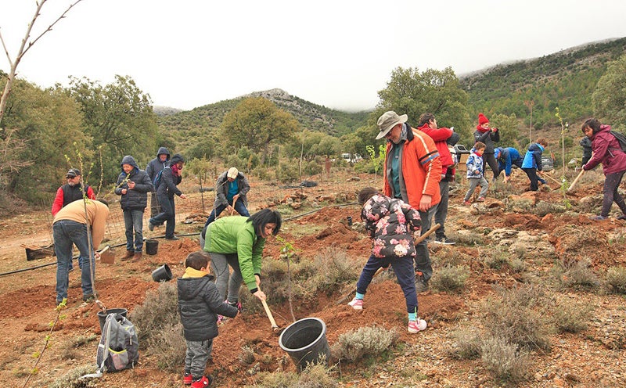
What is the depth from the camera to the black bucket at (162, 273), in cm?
472.3
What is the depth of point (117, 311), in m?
3.79
